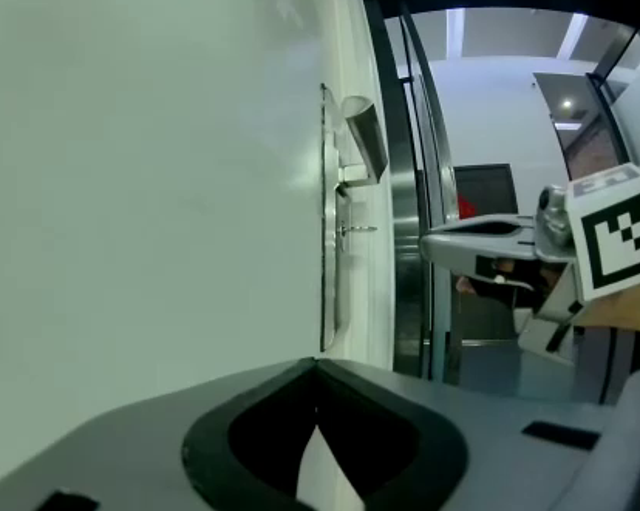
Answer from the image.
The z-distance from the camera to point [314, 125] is 0.232 meters.
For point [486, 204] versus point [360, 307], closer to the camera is point [360, 307].
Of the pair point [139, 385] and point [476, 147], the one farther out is point [476, 147].
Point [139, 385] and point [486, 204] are 3.546 meters apart.
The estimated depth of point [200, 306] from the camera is 0.101 meters.
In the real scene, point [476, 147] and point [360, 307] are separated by 3.564 meters, point to point.
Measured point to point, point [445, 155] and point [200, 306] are 0.732 meters apart.
